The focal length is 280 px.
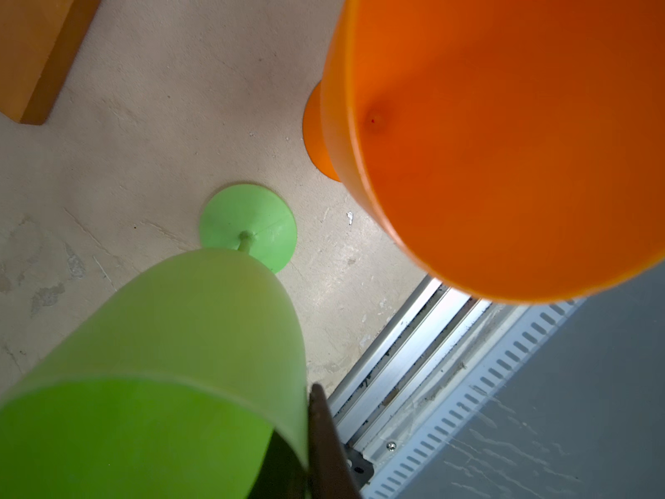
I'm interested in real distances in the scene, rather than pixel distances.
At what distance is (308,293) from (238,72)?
16.4 centimetres

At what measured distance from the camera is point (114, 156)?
185 mm

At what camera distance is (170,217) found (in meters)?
0.203

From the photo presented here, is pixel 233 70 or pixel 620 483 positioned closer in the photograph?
pixel 233 70

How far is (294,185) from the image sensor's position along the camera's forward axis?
8.24 inches

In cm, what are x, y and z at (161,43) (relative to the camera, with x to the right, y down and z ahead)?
(-11.3, -12.7, 16.9)

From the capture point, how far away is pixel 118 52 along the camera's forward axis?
6.57 inches

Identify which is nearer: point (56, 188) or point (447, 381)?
point (56, 188)

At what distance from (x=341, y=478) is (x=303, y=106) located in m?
0.194

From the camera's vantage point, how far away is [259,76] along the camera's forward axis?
18.4cm

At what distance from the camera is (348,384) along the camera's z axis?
274mm

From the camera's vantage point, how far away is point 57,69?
0.156 meters

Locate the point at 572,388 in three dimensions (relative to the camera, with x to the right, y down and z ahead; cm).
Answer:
(23.1, 12.5, 30.2)

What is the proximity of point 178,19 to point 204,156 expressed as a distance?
0.263 feet

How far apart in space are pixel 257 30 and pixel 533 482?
0.483m

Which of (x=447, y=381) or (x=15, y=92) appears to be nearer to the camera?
(x=15, y=92)

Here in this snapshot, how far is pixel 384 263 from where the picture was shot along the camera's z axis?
0.784 ft

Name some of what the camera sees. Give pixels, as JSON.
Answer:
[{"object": "green wine glass", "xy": [188, 337]}]
